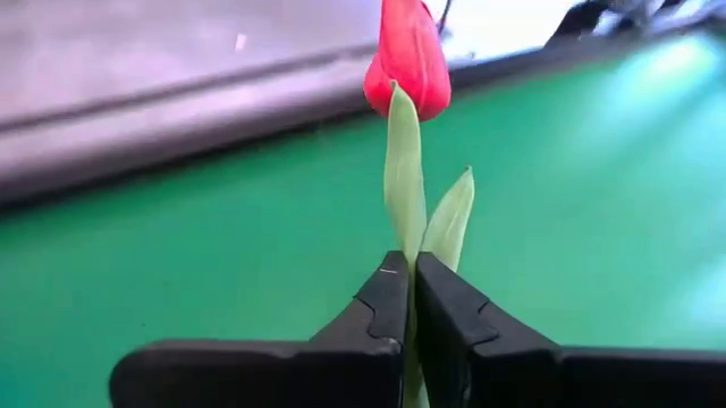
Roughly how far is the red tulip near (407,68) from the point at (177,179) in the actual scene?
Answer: ~16.5 cm
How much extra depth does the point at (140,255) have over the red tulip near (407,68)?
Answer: ~7.2 cm
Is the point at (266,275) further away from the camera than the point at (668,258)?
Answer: nope
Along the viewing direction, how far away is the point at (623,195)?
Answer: ~26.4 cm
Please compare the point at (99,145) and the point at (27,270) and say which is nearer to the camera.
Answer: the point at (27,270)
